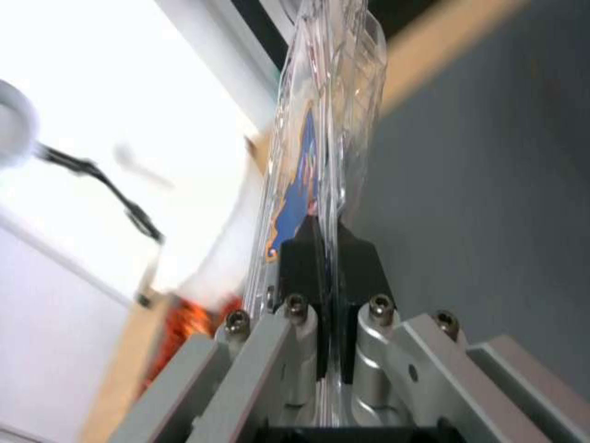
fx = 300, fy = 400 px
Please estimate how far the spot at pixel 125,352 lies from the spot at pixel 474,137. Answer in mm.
826 millimetres
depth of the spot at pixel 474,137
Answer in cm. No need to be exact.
28 centimetres
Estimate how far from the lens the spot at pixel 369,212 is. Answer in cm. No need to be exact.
34 centimetres
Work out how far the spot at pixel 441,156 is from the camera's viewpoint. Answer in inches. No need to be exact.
12 inches
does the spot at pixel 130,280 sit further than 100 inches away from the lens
No
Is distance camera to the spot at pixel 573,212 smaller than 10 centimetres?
No
